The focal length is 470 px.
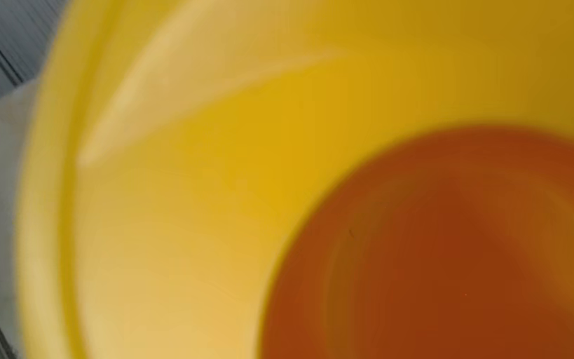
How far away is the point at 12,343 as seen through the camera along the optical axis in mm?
440

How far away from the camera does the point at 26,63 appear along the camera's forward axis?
0.656 metres

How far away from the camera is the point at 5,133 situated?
1.937 ft

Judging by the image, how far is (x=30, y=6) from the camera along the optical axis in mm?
634
